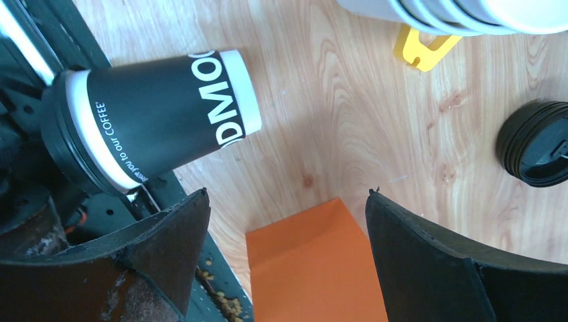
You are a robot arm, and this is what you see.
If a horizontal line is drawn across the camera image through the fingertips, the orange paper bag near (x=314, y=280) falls below it.
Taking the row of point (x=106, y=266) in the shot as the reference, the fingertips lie above it.
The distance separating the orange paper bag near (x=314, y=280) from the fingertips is 11.5 cm.
